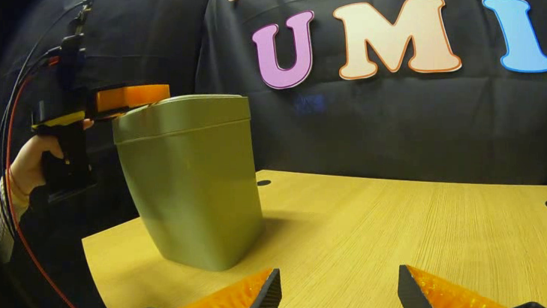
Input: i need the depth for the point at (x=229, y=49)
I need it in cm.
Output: 99.3
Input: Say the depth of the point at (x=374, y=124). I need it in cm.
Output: 68.2
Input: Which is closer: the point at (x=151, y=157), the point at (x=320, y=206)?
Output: point at (x=151, y=157)
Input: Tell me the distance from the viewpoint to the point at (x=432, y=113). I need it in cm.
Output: 55.5
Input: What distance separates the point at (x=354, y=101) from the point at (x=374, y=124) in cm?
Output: 10.4
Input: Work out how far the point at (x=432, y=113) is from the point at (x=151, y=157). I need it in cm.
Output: 67.7
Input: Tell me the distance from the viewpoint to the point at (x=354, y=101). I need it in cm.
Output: 70.8
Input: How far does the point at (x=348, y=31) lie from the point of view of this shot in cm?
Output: 65.8
